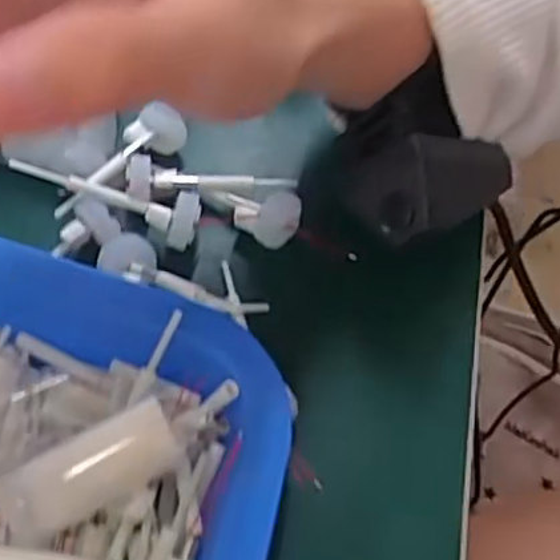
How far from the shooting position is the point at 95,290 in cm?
23.6

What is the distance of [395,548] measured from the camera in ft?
0.825

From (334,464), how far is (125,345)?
7.8cm

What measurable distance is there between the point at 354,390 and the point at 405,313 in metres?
0.031

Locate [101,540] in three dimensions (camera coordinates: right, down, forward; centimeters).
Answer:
(-4.9, 6.9, 21.2)

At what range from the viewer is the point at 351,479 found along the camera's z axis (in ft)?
0.841

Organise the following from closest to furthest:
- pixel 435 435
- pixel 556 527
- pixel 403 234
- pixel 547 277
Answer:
pixel 403 234 < pixel 435 435 < pixel 556 527 < pixel 547 277

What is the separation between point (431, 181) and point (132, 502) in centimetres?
12.5

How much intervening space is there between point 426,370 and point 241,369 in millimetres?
68

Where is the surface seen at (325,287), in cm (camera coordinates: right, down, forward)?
(1.5, 0.2, 27.2)

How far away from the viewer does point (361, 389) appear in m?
0.263

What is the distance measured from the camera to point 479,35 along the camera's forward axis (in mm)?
223

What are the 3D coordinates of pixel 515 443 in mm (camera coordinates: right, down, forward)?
(247, 169, 868)

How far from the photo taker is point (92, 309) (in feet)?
0.782

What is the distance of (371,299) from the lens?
26.9cm

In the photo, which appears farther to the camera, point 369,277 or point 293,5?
point 369,277

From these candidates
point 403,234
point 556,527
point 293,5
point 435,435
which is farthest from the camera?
point 556,527

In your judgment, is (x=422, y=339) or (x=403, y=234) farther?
(x=422, y=339)

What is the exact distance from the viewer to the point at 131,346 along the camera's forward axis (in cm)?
24.1

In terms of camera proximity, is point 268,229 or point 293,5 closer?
point 293,5

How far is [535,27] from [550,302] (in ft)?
2.469

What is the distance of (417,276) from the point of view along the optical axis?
0.269 metres

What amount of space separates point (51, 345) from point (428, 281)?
0.129 meters
